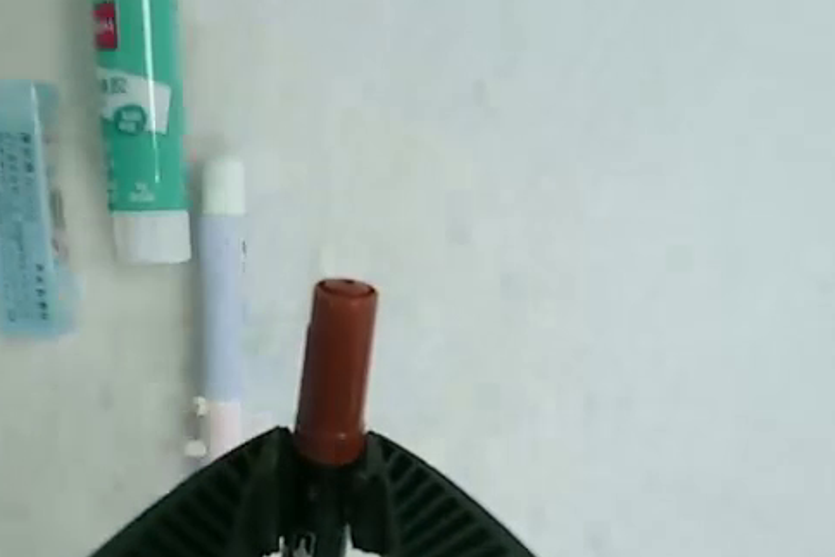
To put the brown cap at (339,364) on the opposite side of the blue eraser in the camera's view, should it be moved right or left? -> left
If a scanner bar swept this photo starting at its right side, which would it pass over later, the blue eraser or the brown cap at (339,364)? -> the blue eraser
In a top-to-bottom list of what's in the photo, would the brown cap at (339,364) be placed after the blue eraser? -> yes
